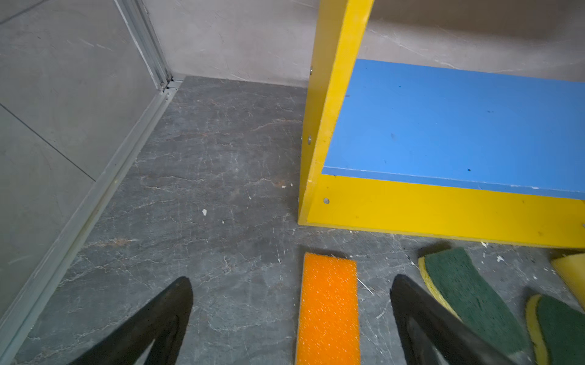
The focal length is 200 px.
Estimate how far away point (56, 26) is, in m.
0.301
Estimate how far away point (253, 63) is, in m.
0.493
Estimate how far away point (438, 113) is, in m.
0.251
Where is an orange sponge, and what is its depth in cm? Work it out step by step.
Location: (327, 341)
Edges: (299, 309), (357, 309)
Span in the image = 357 - 299 = 58 px
Physical span ≈ 6.9 cm
Depth = focal length · physical span / span in the image = 200 · 6.9 / 58 = 23.8 cm
